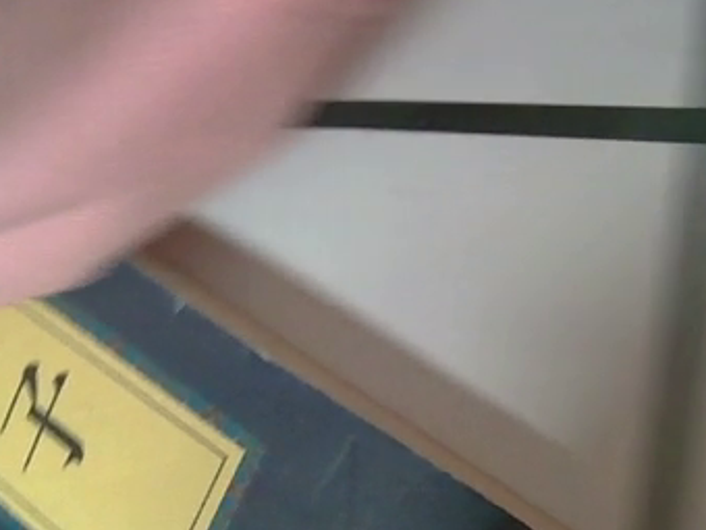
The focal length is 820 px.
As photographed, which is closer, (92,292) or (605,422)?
(605,422)

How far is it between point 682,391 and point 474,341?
0.086 ft

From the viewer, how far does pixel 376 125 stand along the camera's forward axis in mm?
112

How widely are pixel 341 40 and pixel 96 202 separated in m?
0.038

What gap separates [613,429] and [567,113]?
38mm

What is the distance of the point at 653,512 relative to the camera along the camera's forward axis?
9.0cm

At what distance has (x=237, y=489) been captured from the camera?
4.44 inches

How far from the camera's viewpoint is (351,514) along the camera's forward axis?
10.5 centimetres

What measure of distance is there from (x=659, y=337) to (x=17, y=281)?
3.32 inches

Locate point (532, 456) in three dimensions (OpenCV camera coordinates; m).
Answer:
(0.022, 0.023, 0.098)

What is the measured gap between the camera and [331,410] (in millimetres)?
109

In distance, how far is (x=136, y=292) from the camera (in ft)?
0.410

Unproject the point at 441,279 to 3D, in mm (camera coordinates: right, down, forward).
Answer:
(11, 2, 106)

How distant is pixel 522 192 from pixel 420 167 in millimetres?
15

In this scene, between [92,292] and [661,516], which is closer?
[661,516]

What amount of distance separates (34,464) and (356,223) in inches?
2.48

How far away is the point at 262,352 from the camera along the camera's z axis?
0.113m

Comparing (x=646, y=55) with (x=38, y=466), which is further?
(x=38, y=466)

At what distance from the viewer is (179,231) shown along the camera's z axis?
128 millimetres

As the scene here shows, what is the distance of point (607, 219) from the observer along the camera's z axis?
9.5cm

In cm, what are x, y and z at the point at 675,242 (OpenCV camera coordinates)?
(3.7, -0.3, 9.1)
